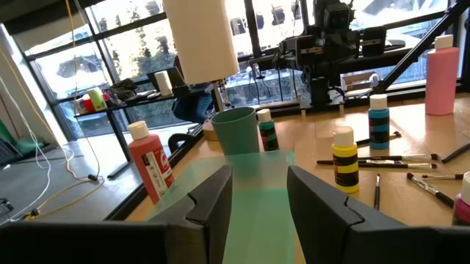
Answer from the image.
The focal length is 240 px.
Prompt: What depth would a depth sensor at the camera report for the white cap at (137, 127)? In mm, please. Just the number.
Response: 366

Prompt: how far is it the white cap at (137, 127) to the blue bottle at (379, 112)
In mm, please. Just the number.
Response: 414

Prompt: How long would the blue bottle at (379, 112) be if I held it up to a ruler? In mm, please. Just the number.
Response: 102

